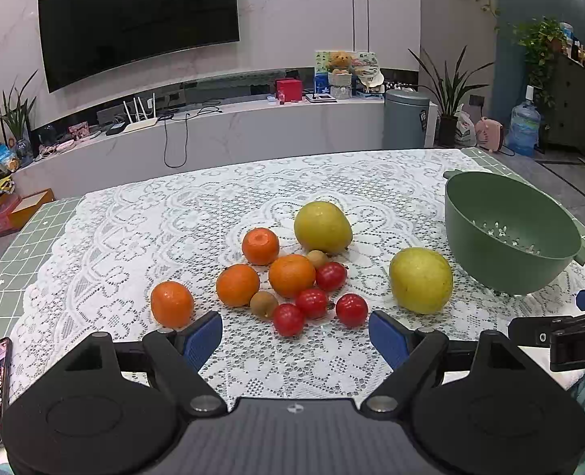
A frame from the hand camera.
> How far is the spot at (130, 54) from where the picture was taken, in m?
That's 1.290 m.
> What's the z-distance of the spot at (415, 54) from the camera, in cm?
Roughly 166.1 cm.
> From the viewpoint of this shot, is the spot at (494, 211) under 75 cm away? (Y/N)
Y
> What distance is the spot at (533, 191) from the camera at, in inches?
13.1 in.
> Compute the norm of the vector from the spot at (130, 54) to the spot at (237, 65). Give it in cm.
My estimate is 64.2 cm.
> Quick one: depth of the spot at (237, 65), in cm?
I'd estimate 155.6 cm.
